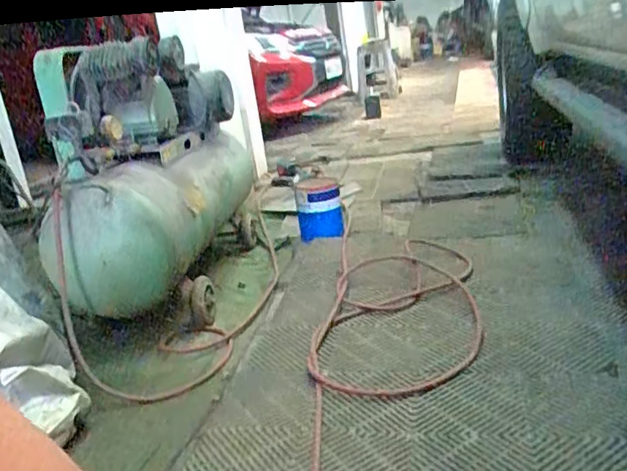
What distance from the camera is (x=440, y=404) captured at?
113.6 centimetres

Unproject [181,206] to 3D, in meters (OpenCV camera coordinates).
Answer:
(-0.346, -0.076, 1.524)

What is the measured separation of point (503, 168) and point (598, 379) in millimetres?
1765

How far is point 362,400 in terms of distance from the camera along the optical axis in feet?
3.856

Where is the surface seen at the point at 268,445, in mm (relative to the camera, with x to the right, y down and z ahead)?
(-84, 392, 1082)

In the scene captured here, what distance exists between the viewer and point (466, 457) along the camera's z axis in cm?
100.8

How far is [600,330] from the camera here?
1.280m

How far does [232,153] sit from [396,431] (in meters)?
1.328

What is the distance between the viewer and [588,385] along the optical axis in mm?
1156

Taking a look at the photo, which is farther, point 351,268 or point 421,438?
point 351,268

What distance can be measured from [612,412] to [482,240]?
3.424 feet

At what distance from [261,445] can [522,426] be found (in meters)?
0.482

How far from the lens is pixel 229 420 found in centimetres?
120.4

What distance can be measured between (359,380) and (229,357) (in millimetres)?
348

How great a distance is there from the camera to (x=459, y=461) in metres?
1.006

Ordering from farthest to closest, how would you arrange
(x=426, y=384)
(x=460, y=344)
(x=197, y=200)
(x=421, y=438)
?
(x=197, y=200), (x=460, y=344), (x=426, y=384), (x=421, y=438)

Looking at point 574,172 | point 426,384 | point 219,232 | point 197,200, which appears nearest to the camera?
point 426,384

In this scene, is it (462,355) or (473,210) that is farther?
(473,210)

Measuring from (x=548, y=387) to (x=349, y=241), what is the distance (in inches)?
37.85

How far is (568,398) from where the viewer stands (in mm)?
1126

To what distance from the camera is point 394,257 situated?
1689mm

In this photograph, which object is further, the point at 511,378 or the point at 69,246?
the point at 69,246

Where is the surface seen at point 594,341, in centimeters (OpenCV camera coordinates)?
(61.0, 22.9, 126.1)
